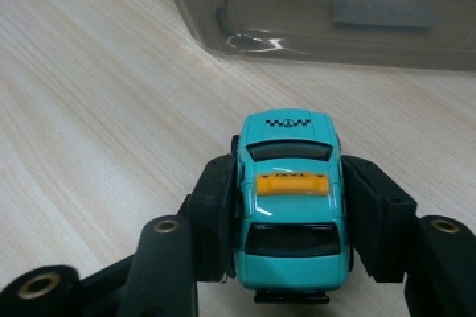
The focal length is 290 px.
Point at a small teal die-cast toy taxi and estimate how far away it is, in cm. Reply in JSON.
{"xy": [292, 251], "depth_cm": 7.4}
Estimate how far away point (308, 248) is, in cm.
7.4
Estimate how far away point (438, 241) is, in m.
0.06
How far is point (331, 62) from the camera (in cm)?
14.0
